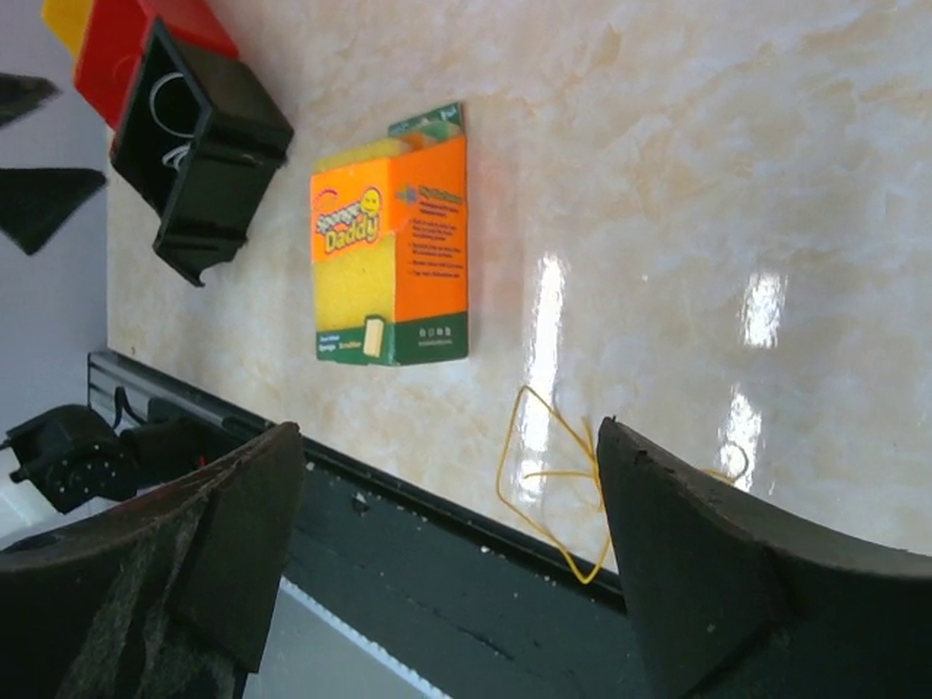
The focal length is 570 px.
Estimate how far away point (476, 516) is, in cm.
37.7
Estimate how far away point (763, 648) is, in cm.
7.0
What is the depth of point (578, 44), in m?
0.305
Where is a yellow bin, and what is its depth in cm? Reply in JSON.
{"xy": [69, 28], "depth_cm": 60.9}
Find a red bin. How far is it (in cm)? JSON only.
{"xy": [121, 22], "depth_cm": 52.6}
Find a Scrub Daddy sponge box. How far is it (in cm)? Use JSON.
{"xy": [389, 211], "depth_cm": 30.9}
